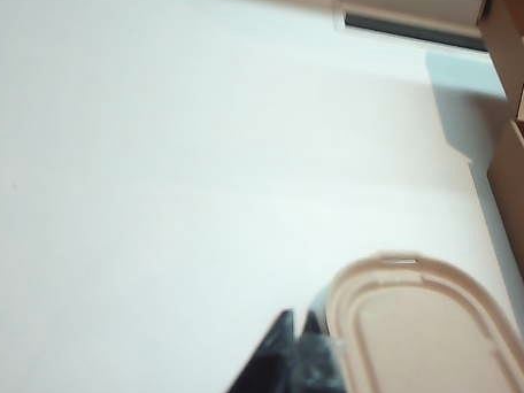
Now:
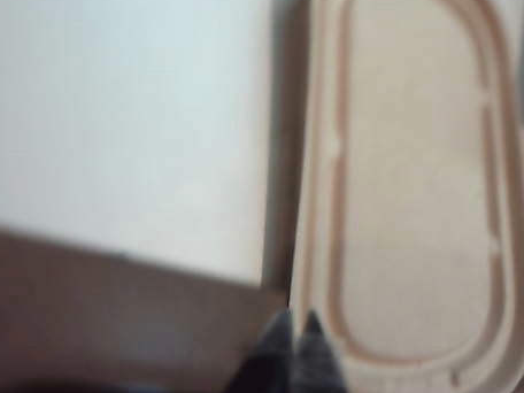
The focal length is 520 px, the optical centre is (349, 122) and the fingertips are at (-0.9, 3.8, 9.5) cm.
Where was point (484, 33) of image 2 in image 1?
[469, 297]
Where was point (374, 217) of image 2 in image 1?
out of view
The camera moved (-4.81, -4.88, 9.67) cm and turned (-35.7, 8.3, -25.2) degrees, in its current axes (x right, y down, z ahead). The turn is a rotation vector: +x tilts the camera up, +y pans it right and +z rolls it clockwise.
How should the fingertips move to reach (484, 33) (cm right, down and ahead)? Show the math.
In image 1: (469, 297)
Lens distortion: small
Without the rotation = (469, 297) rotated by (35.7, -8.3, 25.2) degrees = (378, -11)
Parallax in x = 378 − 484 = -106 px
Pixels from centre = 378 − 349 = 29 px
Depth = (focal length × move right − pixels from centre × move ahead) ÷ parallax = (520 × (-4.81) − 29 × 9.67) ÷ (-106) = (-2501.2 − 280.43) ÷ (-106) = -2781.63 ÷ (-106) = 26.2 cm
Right of the camera = (x − centre x) × depth ÷ focal length = (484 − 349) × 26.2 ÷ 520 = 6.8 cm
Down from the camera = (y − centre y) × depth ÷ focal length = (33 − 122) × 26.2 ÷ 520 = -4.5 cm
From the fingertips = (right, down, depth) − fingertips = (6.8, -4.5, 26.2) − (-0.9, 3.8, 9.5) = (7.7, -8.3, 16.7) cm
Between the fingers? no
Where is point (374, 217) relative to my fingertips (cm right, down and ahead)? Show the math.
In image 1: out of view, so can't triangulate
Depth ≈ 20.2 cm
Right of the camera = (x − centre x) × depth ÷ focal length = (374 − 349) × 20.2 ÷ 520 = 1.0 cm
Down from the camera = (y − centre y) × depth ÷ focal length = (217 − 122) × 20.2 ÷ 520 = 3.7 cm
From the fingertips = (right, down, depth) − fingertips = (1.0, 3.7, 20.2) − (-0.9, 3.8, 9.5) = (1.9, -0.1, 10.7) cm
Between the fingers? no
